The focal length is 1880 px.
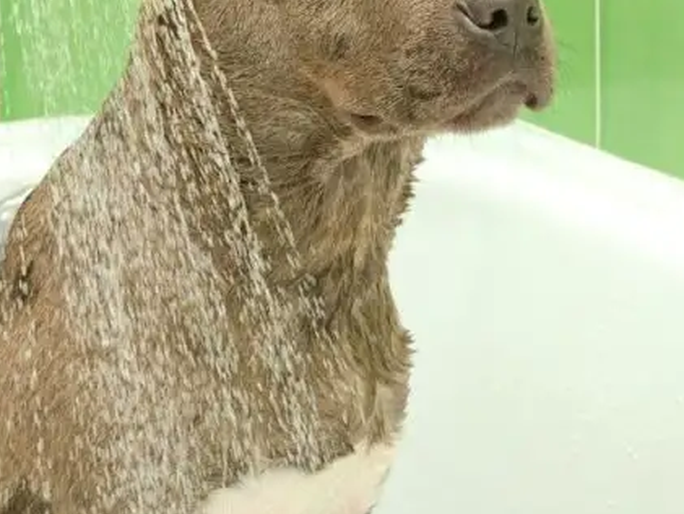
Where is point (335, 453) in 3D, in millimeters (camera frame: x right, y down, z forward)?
(-5, 143, 1387)

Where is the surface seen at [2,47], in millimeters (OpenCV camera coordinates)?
(-447, -275, 2455)

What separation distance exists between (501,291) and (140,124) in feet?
2.48

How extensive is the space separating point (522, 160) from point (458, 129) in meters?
0.92

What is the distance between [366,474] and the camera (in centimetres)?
142

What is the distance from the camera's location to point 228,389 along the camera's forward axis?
1381 millimetres

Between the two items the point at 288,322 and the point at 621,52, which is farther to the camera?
the point at 621,52

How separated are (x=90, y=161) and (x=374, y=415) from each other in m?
0.29

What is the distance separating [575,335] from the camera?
1.93 meters

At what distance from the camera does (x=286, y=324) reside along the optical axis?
142 cm

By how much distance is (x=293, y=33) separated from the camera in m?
1.43

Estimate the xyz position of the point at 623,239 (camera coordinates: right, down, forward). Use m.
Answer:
(0.28, -0.02, 1.89)

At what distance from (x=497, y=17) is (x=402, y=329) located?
301 mm

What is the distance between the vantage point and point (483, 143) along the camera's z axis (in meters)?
2.33

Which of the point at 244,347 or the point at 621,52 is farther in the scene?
the point at 621,52

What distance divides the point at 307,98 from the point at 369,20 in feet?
0.31

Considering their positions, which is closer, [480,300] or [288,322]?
[288,322]

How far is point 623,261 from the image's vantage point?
188cm

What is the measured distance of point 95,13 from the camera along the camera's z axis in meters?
1.64

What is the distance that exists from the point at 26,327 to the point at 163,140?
184mm

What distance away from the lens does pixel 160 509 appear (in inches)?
52.8
